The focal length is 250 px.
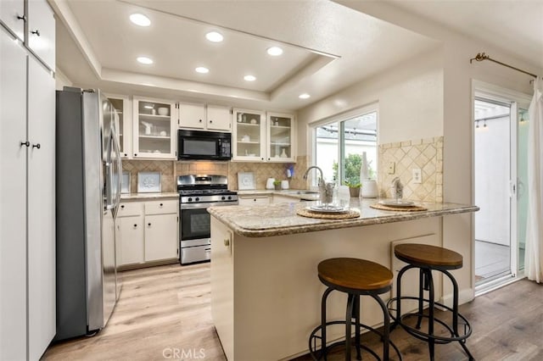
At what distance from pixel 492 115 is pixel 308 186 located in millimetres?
3083

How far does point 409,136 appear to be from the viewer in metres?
2.31

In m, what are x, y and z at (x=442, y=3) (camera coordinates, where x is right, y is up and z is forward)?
(1.23, 1.27, 1.77)

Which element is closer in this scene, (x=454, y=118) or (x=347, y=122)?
(x=454, y=118)

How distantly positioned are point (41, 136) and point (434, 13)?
9.23 feet

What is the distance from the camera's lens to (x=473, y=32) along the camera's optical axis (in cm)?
213

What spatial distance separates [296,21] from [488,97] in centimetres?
214

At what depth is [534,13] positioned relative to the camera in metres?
1.85

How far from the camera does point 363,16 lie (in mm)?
1716

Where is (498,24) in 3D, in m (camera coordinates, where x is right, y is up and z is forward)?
(1.83, 1.26, 1.99)

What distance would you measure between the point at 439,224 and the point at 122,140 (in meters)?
3.69

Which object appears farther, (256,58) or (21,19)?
(256,58)

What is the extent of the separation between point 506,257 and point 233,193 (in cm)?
382

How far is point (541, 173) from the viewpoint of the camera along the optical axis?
2.61 m

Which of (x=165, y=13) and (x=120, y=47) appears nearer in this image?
(x=165, y=13)

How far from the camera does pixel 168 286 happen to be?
102 inches

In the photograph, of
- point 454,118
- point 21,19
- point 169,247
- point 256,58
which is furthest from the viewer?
point 169,247

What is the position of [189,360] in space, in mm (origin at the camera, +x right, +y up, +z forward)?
(-511, -1125, 1540)

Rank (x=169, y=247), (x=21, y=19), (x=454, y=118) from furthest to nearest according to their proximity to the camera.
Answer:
1. (x=169, y=247)
2. (x=454, y=118)
3. (x=21, y=19)

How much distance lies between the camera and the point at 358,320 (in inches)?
53.6

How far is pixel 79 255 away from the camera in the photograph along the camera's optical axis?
1.71 metres

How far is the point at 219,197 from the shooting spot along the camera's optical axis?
136 inches

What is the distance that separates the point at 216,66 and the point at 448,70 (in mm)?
2235
